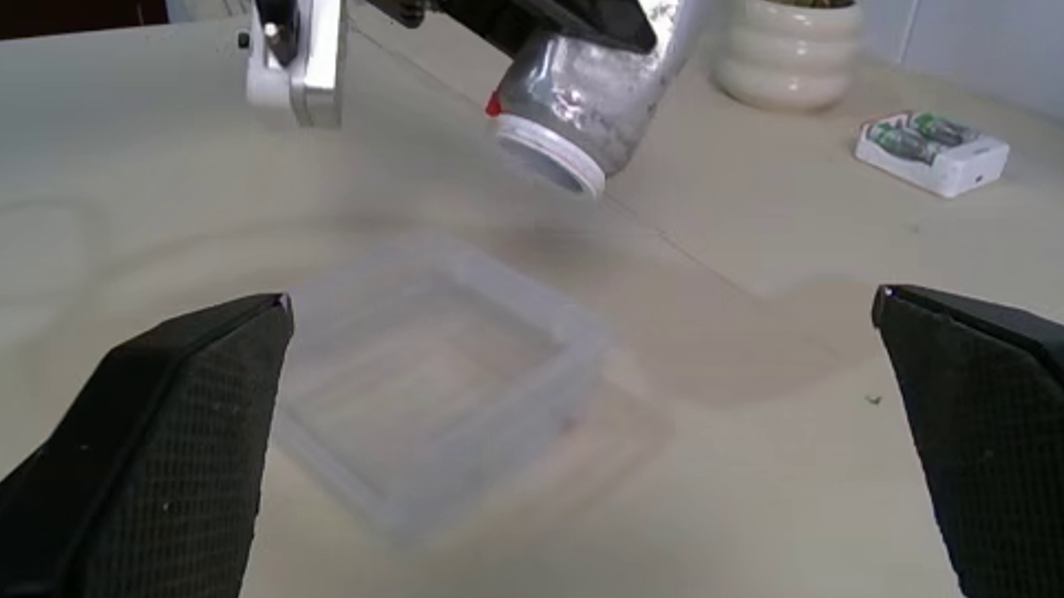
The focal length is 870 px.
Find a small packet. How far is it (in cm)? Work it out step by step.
Pixel: (930, 151)
Edge pixels: (865, 123), (997, 180)
Size in pixels = √((997 - 865)² + (180 - 123)²) = 144 px
Physical size ≈ 9.1 cm
Depth = focal length × physical size / size in pixels = 870 × 9.1 / 144 = 55.0 cm
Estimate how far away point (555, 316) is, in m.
0.398
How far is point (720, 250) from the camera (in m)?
0.473
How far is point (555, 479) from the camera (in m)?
0.319
